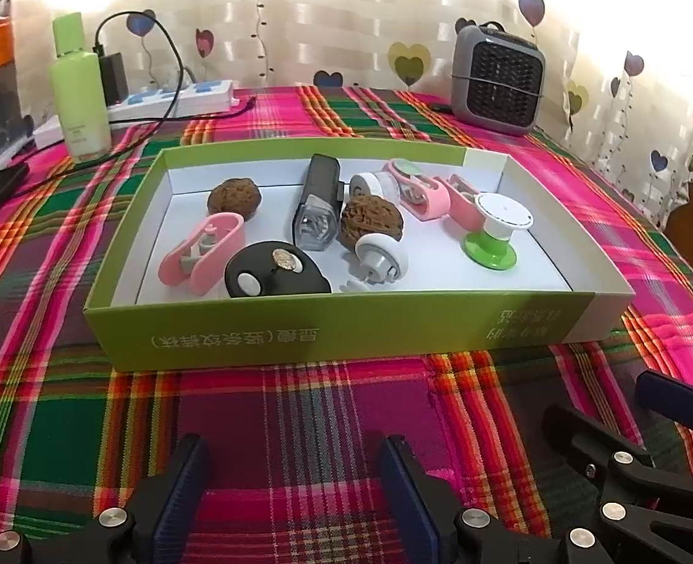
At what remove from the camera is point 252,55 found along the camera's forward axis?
0.478 metres

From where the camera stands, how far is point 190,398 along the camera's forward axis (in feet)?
0.416

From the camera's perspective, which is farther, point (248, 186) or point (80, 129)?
point (80, 129)

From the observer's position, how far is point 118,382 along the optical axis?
0.416 feet

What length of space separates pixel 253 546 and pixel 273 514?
0.040 ft

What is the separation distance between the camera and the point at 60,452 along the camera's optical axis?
3.96 inches

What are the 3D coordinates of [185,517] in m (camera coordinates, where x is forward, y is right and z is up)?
(0.077, -0.040, -0.060)

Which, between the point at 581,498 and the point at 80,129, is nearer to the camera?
the point at 581,498

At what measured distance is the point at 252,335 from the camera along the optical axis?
0.419 ft

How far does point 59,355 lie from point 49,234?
0.121 meters

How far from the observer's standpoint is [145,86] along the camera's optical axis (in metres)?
0.479

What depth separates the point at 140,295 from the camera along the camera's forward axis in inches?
6.28

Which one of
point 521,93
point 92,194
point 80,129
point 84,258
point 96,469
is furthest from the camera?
point 521,93

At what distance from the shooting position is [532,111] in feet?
1.343

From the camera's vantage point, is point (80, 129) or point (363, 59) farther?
point (363, 59)

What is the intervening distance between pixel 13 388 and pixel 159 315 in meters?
0.091

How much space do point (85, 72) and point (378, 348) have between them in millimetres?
341

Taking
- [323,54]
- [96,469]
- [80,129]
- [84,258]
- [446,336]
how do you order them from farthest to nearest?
[323,54] → [80,129] → [84,258] → [446,336] → [96,469]

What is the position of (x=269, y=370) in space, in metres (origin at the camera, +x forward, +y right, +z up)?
(0.140, -0.029, -0.033)

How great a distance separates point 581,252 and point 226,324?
0.194 m

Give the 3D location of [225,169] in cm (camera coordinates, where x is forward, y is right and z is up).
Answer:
(23.0, -7.5, 7.5)

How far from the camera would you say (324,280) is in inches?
6.49

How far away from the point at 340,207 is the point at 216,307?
101mm
